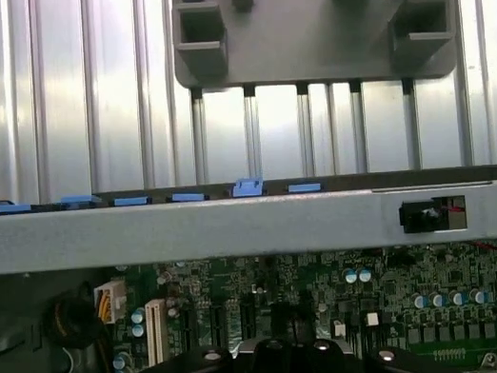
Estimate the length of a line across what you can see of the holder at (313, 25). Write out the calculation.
Real size: about 18.2 cm
Edges: (173, 29), (455, 29)
Apparent size = 455 - 173 = 282 px
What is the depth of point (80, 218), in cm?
10.8
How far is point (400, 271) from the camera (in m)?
0.258
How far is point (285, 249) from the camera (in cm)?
10.8
